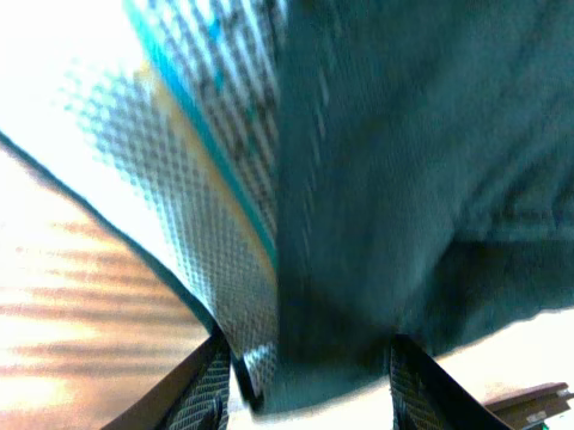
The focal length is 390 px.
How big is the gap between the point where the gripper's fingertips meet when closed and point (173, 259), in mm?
41

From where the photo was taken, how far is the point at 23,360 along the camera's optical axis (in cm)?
8.4

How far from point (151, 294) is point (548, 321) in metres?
0.232

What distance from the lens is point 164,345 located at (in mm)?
98

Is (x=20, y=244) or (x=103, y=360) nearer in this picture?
(x=20, y=244)

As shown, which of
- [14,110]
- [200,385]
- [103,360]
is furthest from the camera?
[103,360]

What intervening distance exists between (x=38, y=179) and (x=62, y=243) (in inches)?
0.51

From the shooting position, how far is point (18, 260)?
6.7 centimetres

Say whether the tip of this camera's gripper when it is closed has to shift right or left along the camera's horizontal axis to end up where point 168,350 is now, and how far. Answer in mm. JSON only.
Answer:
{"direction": "left", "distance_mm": 36}

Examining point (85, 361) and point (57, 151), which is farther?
point (85, 361)

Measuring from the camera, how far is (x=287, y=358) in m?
0.111

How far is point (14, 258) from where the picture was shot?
6.7cm

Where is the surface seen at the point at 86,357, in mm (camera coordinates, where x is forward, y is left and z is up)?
(91, 46, -33)

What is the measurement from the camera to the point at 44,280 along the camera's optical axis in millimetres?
72

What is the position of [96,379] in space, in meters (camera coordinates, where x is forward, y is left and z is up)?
(0.099, 0.047, -0.041)

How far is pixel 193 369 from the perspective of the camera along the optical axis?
7.4cm

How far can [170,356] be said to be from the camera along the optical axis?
10.3 centimetres

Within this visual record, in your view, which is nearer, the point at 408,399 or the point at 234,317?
the point at 408,399

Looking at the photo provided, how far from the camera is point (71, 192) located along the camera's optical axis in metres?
0.062

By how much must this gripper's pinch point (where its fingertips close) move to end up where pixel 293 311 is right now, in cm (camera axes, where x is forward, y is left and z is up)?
(0.8, 0.4, 0.8)

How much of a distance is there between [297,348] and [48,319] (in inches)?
2.42

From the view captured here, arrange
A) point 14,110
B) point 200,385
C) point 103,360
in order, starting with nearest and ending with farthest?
point 14,110 < point 200,385 < point 103,360

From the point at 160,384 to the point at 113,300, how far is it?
2.2cm

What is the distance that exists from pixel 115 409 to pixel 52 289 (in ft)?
0.186

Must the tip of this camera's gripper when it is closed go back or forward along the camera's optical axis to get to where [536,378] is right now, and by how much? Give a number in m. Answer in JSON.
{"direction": "forward", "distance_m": 0.256}

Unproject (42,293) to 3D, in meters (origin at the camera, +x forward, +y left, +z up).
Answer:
(0.074, 0.045, -0.014)
